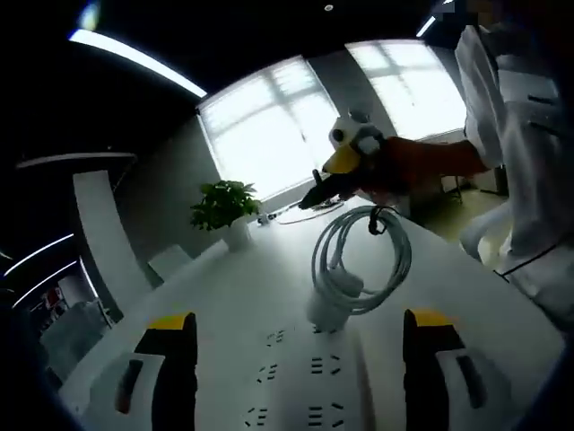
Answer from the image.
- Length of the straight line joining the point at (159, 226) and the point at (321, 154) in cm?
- 264 cm
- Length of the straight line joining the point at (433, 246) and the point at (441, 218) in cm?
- 207 cm
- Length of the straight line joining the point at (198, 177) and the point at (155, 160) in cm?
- 93 cm
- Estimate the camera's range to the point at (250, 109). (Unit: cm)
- 213 cm
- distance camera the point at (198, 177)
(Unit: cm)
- 228 cm
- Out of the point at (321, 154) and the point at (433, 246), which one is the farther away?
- The point at (321, 154)
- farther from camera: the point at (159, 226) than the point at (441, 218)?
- Yes
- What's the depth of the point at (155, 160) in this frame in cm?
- 221 cm
